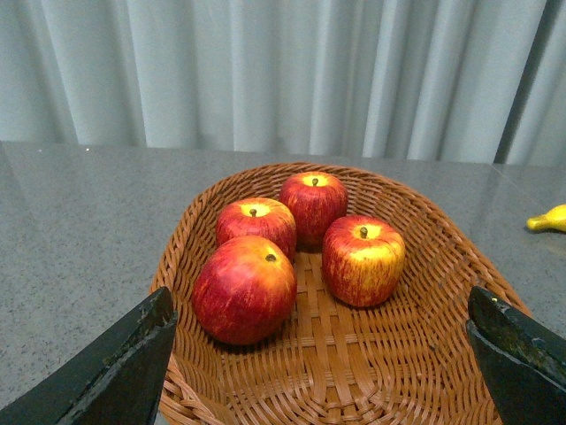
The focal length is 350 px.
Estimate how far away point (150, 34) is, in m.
0.57
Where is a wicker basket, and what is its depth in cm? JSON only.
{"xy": [393, 362], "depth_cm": 25.0}
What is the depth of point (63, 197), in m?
0.48
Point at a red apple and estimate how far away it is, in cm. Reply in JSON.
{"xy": [263, 217], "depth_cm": 29.5}
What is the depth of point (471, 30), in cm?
57.6
